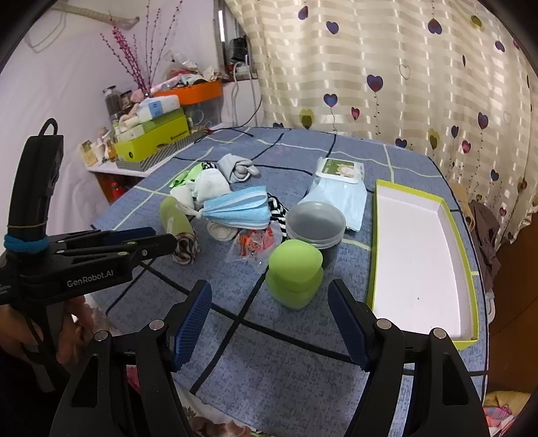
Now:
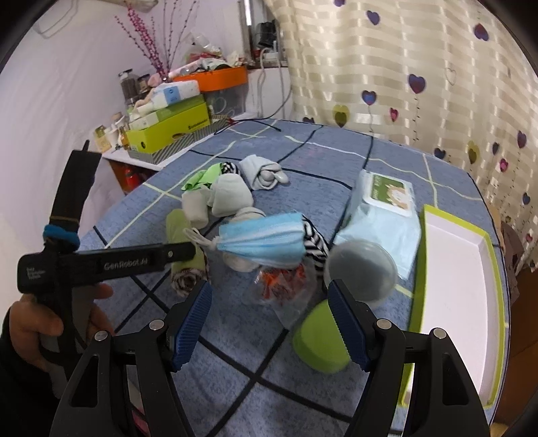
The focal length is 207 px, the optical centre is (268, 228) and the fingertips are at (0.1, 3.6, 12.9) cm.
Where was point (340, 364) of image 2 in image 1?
[309, 298]
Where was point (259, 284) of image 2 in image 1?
[237, 245]
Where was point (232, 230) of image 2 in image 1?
[213, 203]
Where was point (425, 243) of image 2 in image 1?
[376, 207]
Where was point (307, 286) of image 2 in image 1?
[275, 242]
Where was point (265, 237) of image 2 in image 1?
[238, 204]
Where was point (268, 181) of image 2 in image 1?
[242, 173]
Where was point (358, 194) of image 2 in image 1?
[314, 174]
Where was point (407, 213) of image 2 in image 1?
[353, 181]
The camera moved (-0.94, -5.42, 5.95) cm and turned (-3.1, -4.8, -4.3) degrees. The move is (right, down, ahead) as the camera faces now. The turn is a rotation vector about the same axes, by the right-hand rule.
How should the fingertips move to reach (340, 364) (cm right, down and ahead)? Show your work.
Match in image 1: (309, 298)
Lens distortion: too large to triangulate
Estimated depth ≈ 12.1 cm
Right of the camera ≈ 5.3 cm
Down from the camera ≈ 10.0 cm
Offset = (right, down, depth) - fingertips = (5.3, 10.0, 12.1) - (0.1, 3.6, 12.9) = (5.2, 6.4, -0.8) cm
Between the fingers? no
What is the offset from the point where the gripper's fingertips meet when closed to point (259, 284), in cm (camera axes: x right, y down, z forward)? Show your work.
Match in image 1: (237, 245)
Lens distortion: small
Corrected for the turn = (237, 245) rotated by (3.1, 4.8, 4.3) degrees = (254, 232)
Shift in y = 232 - 284 = -52 px
Pixels from centre = 232 - 228 = 4 px
Depth = (focal length × move down - pixels from centre × move ahead) / shift = (207 × (-5.42) - 4 × 5.95) / (-52) = (-1121.94 - 23.8) / (-52) = -1145.74 / (-52) = 22.0 cm
Right of the camera ≈ -0.9 cm
Down from the camera ≈ 6.1 cm
Offset = (right, down, depth) - fingertips = (-0.9, 6.1, 22.0) - (0.1, 3.6, 12.9) = (-1.0, 2.5, 9.1) cm
Between the fingers? no
